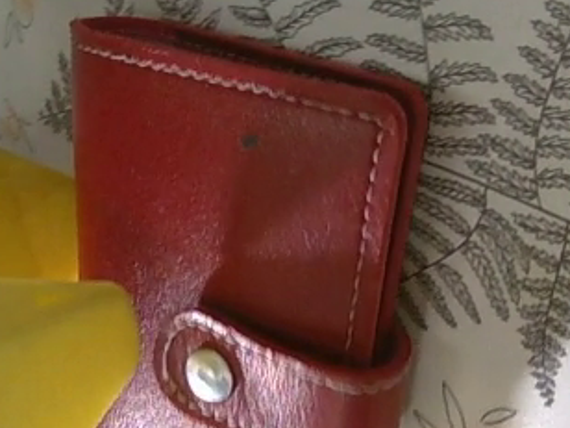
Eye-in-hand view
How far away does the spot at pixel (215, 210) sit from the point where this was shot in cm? Approx. 12 cm
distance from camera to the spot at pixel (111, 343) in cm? Approx. 12 cm
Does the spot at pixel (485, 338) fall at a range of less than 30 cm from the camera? Yes
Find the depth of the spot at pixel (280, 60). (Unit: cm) Approx. 12 cm
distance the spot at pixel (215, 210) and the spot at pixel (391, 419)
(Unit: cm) Approx. 4 cm
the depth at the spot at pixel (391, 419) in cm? Approx. 12 cm
